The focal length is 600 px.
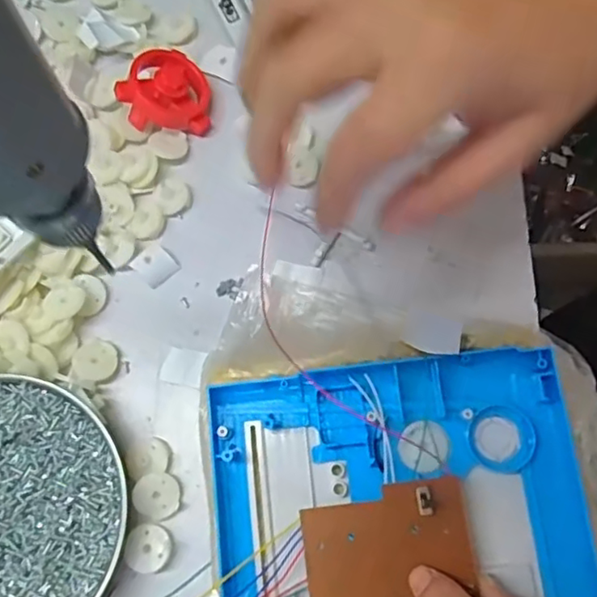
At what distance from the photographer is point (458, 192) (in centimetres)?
21.7

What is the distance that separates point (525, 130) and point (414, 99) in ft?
0.135

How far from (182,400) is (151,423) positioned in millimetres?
21

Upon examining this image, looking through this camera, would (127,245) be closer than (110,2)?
Yes

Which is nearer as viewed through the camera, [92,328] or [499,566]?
[499,566]

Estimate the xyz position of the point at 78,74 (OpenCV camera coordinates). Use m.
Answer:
(-0.136, -0.138, 0.373)

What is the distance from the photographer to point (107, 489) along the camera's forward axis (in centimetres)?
30.7

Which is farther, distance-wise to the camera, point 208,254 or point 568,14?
point 208,254

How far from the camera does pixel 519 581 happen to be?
27.2 cm

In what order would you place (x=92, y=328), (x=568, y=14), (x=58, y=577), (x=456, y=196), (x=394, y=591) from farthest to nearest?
(x=92, y=328)
(x=58, y=577)
(x=394, y=591)
(x=456, y=196)
(x=568, y=14)

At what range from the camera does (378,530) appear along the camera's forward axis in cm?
27.0

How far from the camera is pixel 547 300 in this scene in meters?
1.085

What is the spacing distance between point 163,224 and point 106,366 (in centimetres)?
8.9

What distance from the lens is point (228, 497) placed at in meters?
0.281

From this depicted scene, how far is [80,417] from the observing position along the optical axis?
0.309m

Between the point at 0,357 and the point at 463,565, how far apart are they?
0.253 metres

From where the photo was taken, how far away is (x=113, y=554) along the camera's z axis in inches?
11.73

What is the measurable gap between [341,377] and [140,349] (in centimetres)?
12.2

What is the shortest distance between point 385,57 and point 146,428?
0.230 m

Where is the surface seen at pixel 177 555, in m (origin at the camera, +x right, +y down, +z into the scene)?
(-0.062, 0.131, 0.309)

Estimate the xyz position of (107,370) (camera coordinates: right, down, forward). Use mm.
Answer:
(-104, 39, 330)

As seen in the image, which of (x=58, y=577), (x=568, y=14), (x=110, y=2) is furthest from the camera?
(x=110, y=2)

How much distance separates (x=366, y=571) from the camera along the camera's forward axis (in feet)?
0.870
